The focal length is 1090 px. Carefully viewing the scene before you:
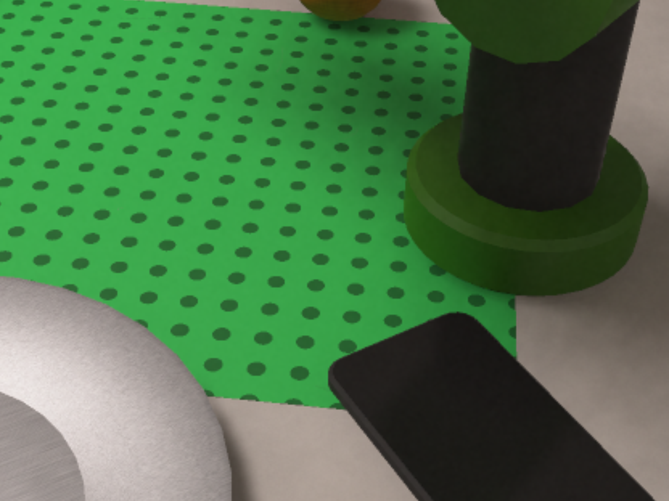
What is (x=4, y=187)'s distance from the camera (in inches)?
22.46

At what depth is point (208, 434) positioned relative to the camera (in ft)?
1.409

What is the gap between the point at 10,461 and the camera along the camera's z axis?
0.430m

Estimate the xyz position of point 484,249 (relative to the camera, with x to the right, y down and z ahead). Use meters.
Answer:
(0.069, 0.000, 0.500)

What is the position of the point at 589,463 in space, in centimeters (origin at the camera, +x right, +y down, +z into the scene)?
(10.1, 8.4, 43.1)

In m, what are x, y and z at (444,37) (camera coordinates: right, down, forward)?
(0.071, -0.137, 0.700)

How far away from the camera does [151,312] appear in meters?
0.502

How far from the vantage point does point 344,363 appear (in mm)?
469

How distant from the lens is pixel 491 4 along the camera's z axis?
43.9cm

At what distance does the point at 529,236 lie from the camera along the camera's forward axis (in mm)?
495

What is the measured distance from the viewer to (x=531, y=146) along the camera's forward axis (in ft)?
1.598

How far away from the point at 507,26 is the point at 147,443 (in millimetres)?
220

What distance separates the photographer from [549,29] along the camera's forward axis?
1.404 ft
